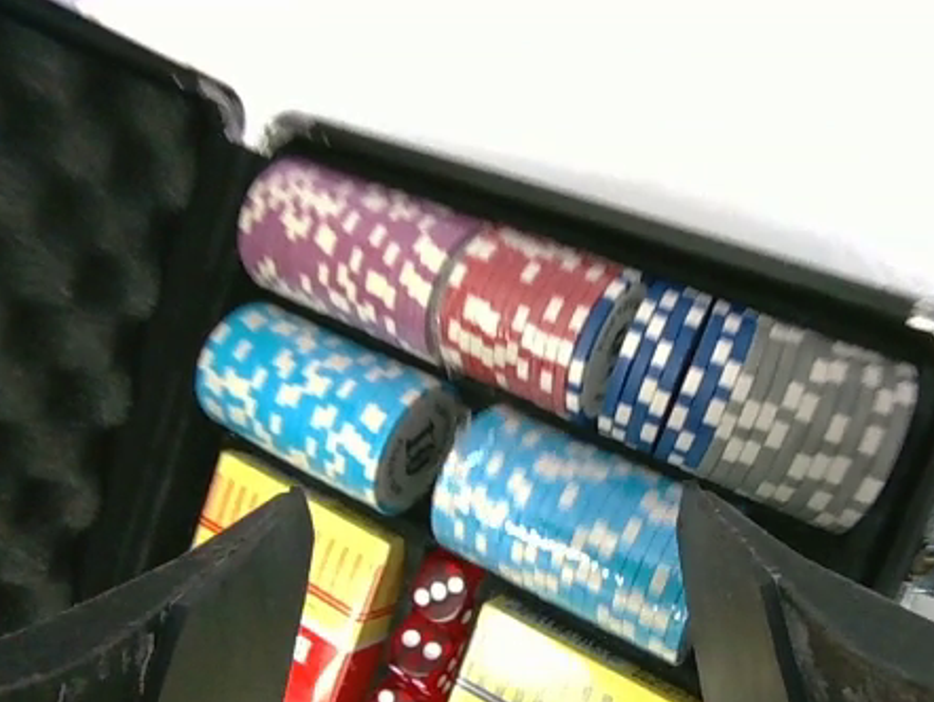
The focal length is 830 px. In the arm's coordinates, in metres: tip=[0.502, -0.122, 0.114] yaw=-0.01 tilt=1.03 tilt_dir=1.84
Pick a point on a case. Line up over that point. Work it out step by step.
Case: pixel (49, 176)
Where the gripper would land: (584, 507)
Error right in the picture ≈ -0.129 m
Error up in the picture ≈ 0.086 m
Picture right, in the arm's axes = (cos(yaw), sin(yaw)) = (cos(-0.01), sin(-0.01)) = (1.000, -0.010)
Picture up, in the arm's axes = (-sin(yaw), cos(yaw)) = (0.010, 1.000)
Move = error right × picture right + error up × picture up = -0.129 × (1.000, -0.010) + 0.086 × (0.010, 1.000) = (-0.128, 0.087) m
New position = tip + move = (0.502, -0.122) + (-0.128, 0.087) = (0.374, -0.035) m
Distance to move = √((-0.128)² + 0.087²) = 0.155 m
Lined up already (within 0.02 m)? 0.155 ≥ 0.02, so no
